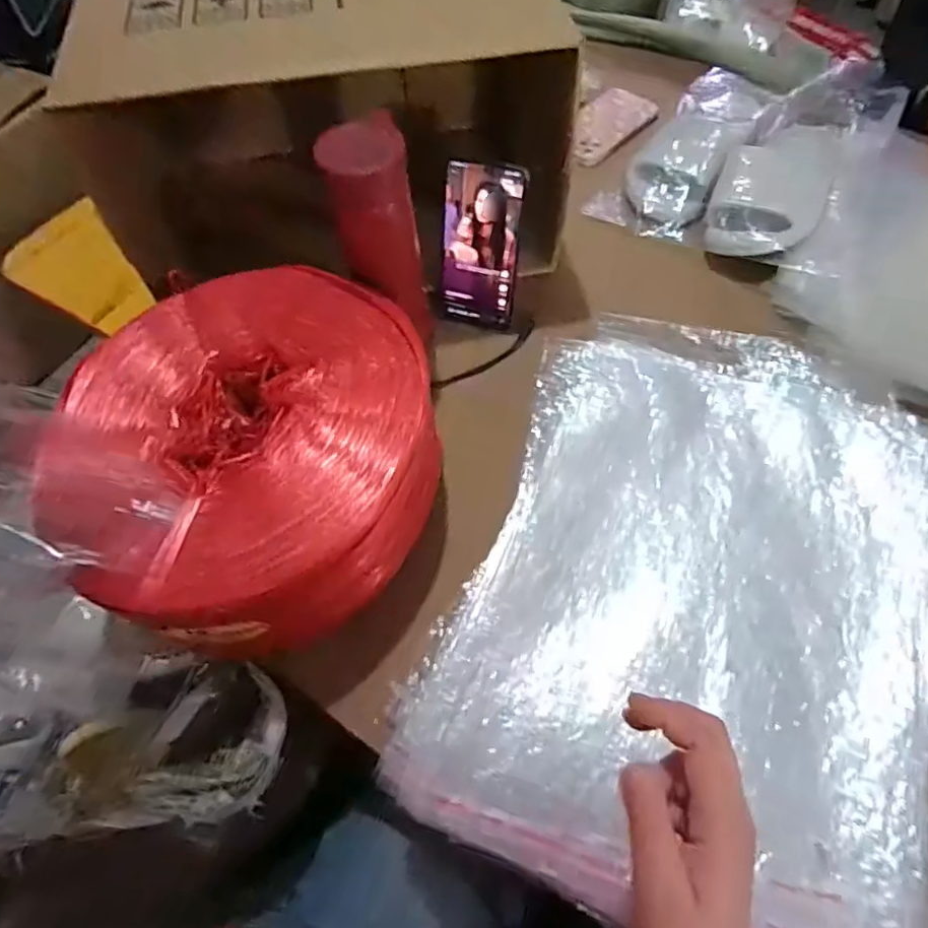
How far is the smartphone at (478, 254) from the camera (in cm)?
60.9
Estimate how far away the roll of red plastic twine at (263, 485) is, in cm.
48.8
